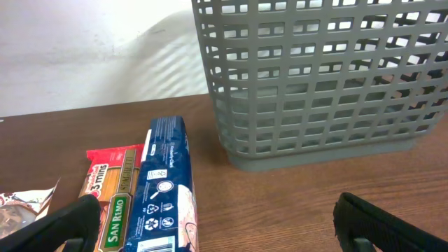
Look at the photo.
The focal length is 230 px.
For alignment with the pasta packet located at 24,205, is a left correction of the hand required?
yes
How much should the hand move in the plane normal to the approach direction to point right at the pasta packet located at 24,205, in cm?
26.1 to the left; 14.9 down
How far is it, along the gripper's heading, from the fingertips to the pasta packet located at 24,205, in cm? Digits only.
14.6
